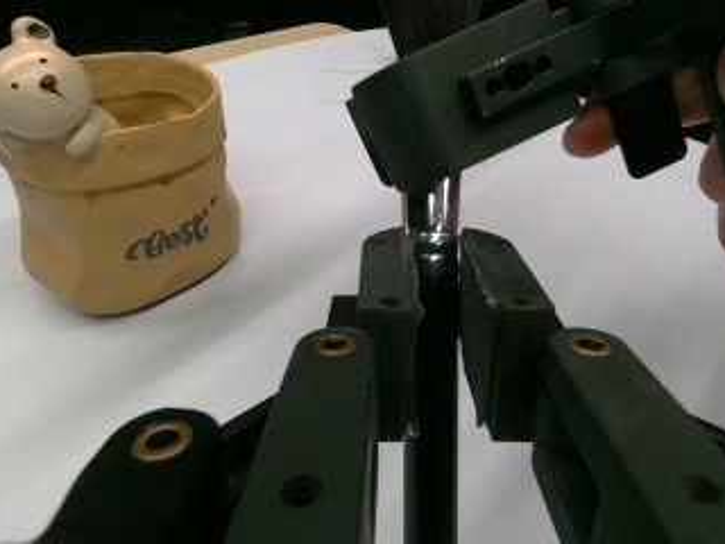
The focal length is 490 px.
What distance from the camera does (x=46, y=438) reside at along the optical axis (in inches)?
6.46

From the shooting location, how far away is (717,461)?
4.7 centimetres

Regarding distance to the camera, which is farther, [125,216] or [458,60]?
[125,216]

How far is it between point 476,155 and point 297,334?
0.129 metres

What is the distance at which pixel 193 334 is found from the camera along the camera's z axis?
19.9 cm

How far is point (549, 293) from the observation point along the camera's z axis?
23.0 centimetres

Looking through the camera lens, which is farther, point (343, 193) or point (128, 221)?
point (343, 193)

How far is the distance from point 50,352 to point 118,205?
65mm

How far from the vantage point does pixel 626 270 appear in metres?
0.246

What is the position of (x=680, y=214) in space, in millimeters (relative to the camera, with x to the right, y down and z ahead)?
(199, -36, 290)

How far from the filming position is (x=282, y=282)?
224 millimetres

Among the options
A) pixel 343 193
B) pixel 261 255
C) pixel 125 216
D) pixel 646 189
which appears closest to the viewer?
pixel 125 216

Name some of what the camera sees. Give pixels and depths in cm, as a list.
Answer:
- makeup brush (433, 291): 9.5 cm

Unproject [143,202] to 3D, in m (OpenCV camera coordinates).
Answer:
(-0.075, -0.024, 0.174)

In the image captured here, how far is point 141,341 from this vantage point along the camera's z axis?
0.195 metres

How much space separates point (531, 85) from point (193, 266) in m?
0.158

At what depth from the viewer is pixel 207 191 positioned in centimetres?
19.2

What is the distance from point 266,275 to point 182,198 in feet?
0.185
